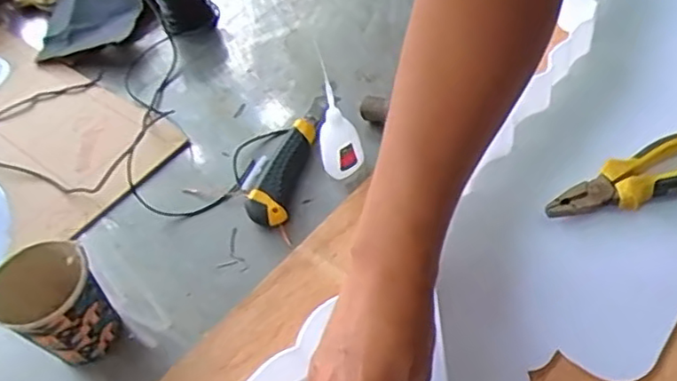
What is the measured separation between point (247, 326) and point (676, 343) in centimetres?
34.8

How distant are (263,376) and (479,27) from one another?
0.934 ft

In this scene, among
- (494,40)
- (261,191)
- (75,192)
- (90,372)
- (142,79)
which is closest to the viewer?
(494,40)

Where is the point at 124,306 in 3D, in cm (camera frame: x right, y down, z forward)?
(-19.2, 10.5, 59.9)

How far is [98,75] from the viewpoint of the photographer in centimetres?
80.8

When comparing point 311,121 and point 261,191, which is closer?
point 261,191

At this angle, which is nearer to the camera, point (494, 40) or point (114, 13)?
point (494, 40)

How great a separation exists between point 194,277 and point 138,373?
0.09 meters

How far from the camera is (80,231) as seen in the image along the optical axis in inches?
25.97

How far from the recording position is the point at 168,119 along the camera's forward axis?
70.0 cm

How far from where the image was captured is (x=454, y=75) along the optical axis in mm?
358

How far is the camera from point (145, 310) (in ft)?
1.95

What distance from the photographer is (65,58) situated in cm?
83.4

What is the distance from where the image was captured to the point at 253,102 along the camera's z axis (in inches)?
29.27

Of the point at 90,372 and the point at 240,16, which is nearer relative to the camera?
the point at 90,372

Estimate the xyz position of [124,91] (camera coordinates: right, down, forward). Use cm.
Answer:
(-25.8, -12.2, 79.4)

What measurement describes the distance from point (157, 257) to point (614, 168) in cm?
44.1

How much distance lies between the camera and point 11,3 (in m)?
0.97

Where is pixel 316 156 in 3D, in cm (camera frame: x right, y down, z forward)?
(-2.2, -3.6, 67.1)

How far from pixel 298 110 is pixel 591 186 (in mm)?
336

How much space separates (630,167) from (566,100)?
0.13 m

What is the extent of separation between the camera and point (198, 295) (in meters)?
0.59

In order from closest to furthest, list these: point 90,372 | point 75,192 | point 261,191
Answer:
point 90,372 < point 261,191 < point 75,192
